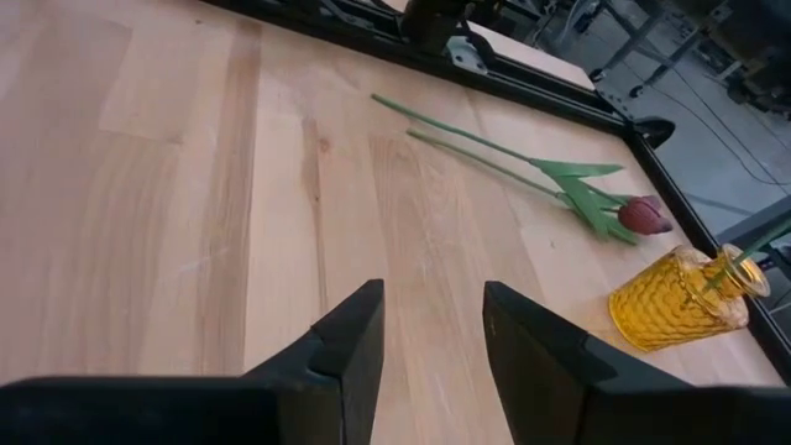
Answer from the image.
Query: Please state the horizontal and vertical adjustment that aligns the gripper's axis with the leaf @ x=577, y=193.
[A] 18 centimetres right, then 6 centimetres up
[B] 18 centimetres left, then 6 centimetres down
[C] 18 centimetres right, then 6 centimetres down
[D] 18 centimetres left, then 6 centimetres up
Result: [C] 18 centimetres right, then 6 centimetres down
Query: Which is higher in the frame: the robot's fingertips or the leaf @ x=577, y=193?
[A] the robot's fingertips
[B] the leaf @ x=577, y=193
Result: [B] the leaf @ x=577, y=193
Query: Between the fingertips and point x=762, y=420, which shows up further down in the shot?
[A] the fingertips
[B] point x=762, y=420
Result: [B] point x=762, y=420
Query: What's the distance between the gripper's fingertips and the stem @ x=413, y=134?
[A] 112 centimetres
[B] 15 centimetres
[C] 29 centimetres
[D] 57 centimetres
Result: [C] 29 centimetres
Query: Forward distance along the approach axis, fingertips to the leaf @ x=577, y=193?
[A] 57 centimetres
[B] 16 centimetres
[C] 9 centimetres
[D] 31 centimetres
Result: [D] 31 centimetres
